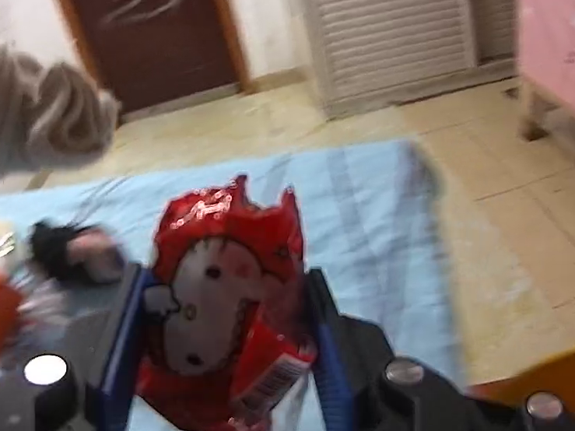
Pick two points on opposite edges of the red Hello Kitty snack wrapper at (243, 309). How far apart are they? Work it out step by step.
True size ≈ 3.6 cm
Opposite edges: (141, 304), (302, 313)
Size in pixels = √((302 − 141)² + (313 − 304)²) = 161 px
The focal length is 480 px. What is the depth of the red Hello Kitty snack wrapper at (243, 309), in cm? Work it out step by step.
Distance from the camera = focal length × true size ÷ size in pixels = 480 × 3.6 ÷ 161 = 10.7 cm
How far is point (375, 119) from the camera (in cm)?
203.6
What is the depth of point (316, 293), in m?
0.104
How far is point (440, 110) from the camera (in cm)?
192.6
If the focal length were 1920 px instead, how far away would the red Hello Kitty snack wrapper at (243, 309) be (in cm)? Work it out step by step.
Distance from the camera = focal length × true size ÷ size in pixels = 1920 × 3.6 ÷ 161 = 42.9 cm
